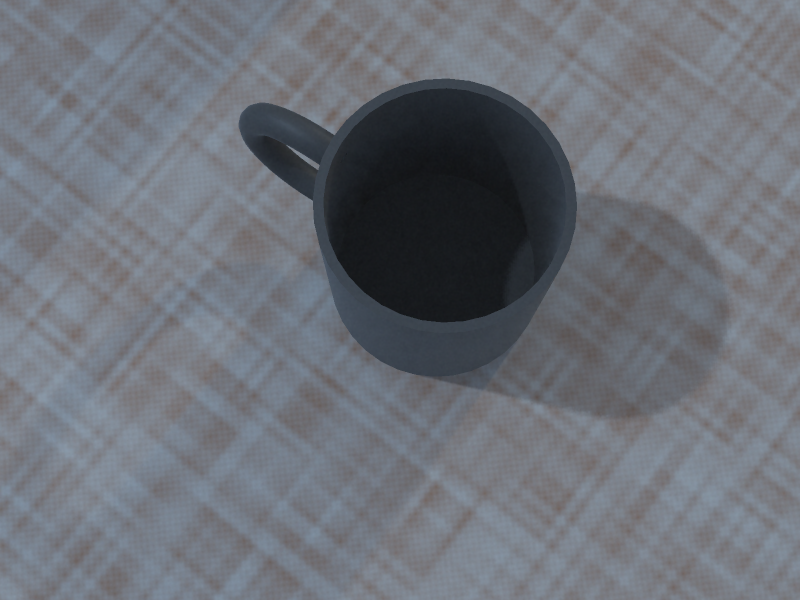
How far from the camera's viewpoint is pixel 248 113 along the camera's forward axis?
369 millimetres

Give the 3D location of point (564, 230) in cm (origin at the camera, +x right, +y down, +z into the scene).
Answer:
(4.6, -2.0, 34.1)

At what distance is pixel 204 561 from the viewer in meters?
0.41

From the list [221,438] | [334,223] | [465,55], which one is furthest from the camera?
[465,55]

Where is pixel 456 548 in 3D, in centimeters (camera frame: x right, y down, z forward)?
(1.9, 8.4, 40.8)

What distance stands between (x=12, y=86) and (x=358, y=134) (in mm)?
157

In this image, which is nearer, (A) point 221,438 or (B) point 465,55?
(A) point 221,438

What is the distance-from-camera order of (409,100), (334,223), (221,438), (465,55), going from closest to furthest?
(409,100) → (334,223) → (221,438) → (465,55)

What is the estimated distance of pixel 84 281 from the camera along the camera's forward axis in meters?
0.43

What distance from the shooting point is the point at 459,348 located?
363mm

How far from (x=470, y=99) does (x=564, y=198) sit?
4.1 centimetres

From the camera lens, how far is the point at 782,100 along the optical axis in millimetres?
440

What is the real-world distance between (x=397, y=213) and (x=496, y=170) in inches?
1.65

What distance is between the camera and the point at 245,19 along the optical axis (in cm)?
44.6

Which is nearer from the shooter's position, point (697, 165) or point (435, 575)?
point (435, 575)

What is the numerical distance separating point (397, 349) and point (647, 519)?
108mm

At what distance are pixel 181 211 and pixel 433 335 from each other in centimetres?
13.3

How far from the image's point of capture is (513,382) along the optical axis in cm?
41.9

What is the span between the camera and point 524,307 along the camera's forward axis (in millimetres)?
337

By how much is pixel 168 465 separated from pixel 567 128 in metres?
0.18

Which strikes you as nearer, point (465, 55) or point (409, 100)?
point (409, 100)

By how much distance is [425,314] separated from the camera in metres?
0.42

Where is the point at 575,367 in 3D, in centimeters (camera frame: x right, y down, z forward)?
(6.1, 2.3, 42.0)
